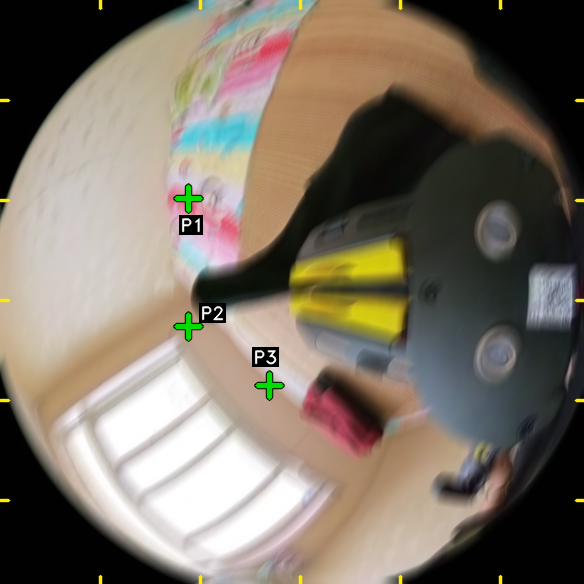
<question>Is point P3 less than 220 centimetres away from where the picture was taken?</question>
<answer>Yes</answer>
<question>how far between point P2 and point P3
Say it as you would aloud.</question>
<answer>Ninety-four centimetres</answer>
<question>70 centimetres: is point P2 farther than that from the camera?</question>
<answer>Yes</answer>
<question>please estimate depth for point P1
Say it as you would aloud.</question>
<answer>Seventy-three centimetres</answer>
